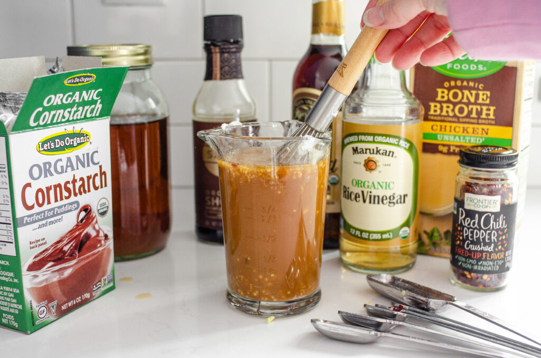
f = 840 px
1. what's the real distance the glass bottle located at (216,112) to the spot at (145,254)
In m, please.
Approx. 0.136 m.
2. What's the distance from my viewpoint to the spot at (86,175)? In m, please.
Approx. 0.616 m.
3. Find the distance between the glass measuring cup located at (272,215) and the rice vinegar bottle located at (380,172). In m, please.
Approx. 0.114 m.
